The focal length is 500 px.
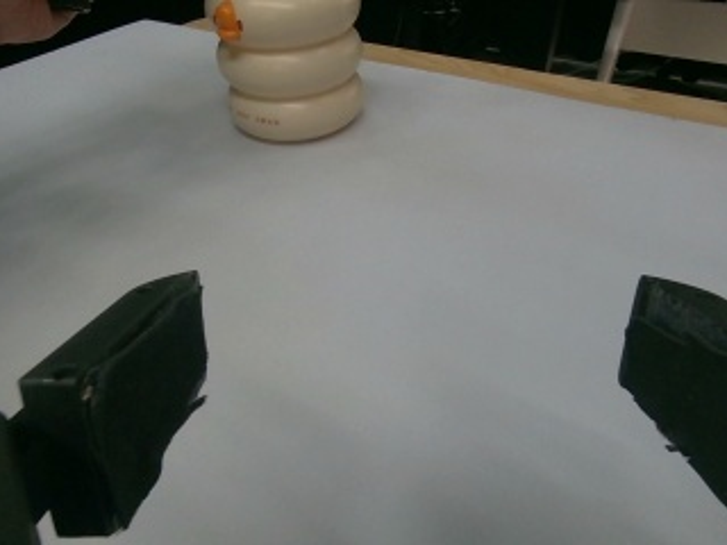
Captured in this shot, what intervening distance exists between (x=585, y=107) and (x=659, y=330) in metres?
0.344

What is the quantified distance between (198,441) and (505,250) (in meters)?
0.170

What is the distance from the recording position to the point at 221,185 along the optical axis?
31.6 cm

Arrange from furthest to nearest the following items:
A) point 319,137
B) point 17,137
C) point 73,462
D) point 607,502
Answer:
point 17,137 > point 319,137 > point 607,502 > point 73,462

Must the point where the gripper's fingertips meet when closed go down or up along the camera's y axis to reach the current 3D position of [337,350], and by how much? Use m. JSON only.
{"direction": "down", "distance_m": 0.027}

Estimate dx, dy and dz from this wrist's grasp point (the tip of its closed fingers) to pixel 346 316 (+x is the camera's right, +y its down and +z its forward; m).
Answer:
(-0.016, 0.014, 0.116)

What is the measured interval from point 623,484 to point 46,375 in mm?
175

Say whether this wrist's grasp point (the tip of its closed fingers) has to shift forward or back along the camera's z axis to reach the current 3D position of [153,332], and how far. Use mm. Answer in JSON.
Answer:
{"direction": "back", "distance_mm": 40}

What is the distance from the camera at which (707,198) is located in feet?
0.920

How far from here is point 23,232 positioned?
288 millimetres

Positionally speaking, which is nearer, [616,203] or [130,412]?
[130,412]

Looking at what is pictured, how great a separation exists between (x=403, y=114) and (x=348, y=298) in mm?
200

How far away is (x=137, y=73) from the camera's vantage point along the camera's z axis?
18.61 inches

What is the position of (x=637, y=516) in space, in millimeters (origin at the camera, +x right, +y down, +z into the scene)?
(88, 79, 158)

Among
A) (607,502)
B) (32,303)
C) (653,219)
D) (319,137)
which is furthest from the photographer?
(319,137)

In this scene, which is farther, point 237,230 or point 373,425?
point 237,230

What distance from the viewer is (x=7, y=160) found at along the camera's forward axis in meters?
0.356

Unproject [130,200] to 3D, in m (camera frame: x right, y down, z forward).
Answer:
(-0.146, -0.045, 0.308)

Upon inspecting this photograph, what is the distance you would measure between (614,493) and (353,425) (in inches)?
3.62

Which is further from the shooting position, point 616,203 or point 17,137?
point 17,137

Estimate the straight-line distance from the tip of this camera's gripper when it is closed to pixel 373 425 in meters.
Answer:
0.090

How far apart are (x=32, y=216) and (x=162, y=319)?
286 millimetres

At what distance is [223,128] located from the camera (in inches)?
14.83

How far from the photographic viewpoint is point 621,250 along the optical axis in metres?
0.252

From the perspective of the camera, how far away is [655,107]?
1.346ft

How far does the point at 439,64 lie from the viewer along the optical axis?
0.504 meters

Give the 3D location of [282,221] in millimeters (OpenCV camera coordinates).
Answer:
(-46, -29, 284)
